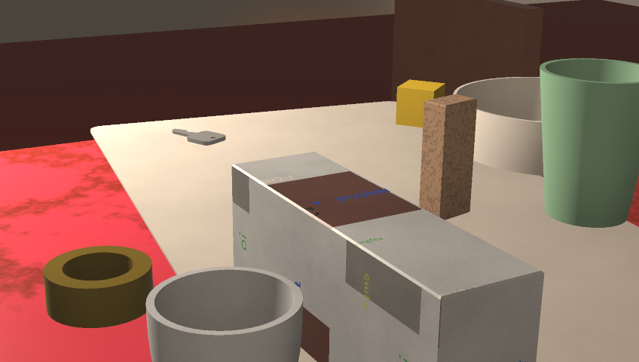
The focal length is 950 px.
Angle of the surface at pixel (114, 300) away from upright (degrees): 0
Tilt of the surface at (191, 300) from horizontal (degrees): 88
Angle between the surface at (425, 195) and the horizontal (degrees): 90
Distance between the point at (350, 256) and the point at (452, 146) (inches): 8
